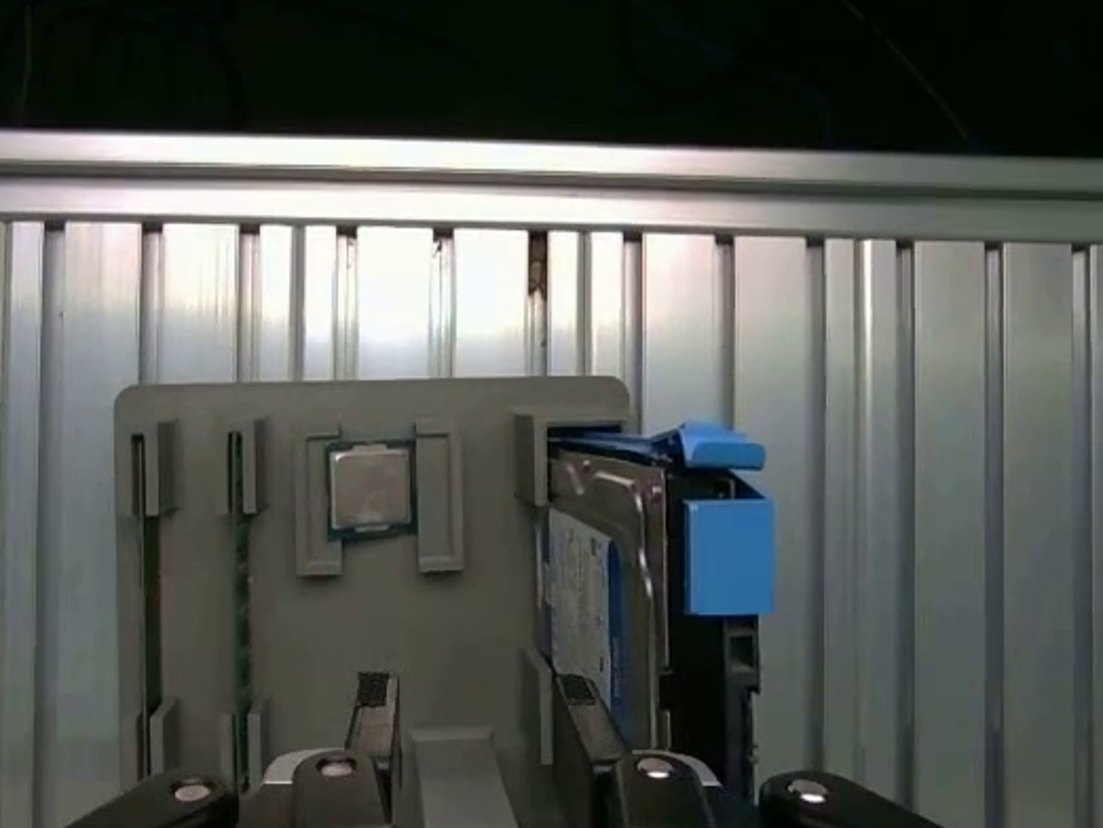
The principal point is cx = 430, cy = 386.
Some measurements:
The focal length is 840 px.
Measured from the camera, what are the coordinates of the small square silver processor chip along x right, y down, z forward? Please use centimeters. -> [-2.3, 3.3, 32.8]
